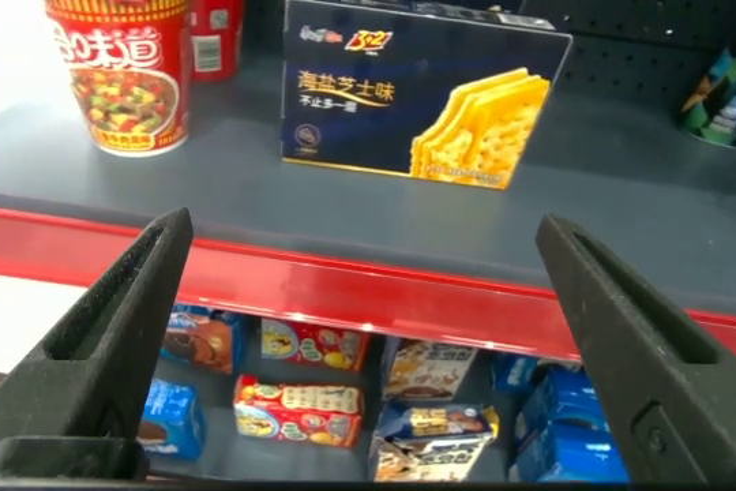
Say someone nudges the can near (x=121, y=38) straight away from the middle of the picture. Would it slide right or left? left
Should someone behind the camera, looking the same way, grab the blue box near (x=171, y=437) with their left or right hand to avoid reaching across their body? left
